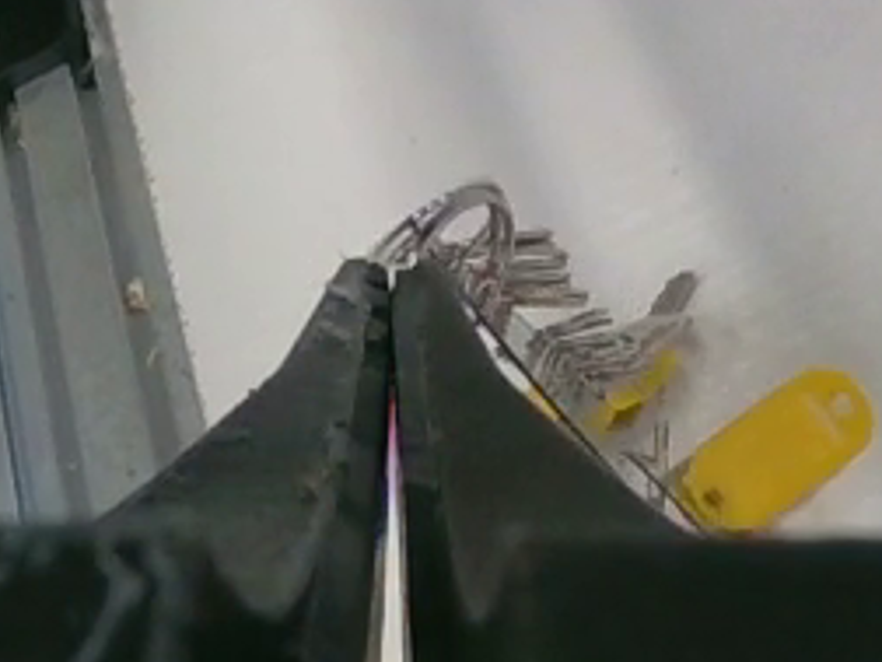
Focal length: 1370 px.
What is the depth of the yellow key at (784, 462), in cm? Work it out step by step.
Real size: about 2.3 cm
Edges: (746, 411), (809, 495)
Size in the image = sqrt((809 - 746)^2 + (495 - 411)^2) = 105 px
Depth = focal length * real size / size in the image = 1370 * 2.3 / 105 = 30.0 cm
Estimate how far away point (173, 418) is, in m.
0.38
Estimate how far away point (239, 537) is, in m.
0.08
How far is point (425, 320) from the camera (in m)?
0.12
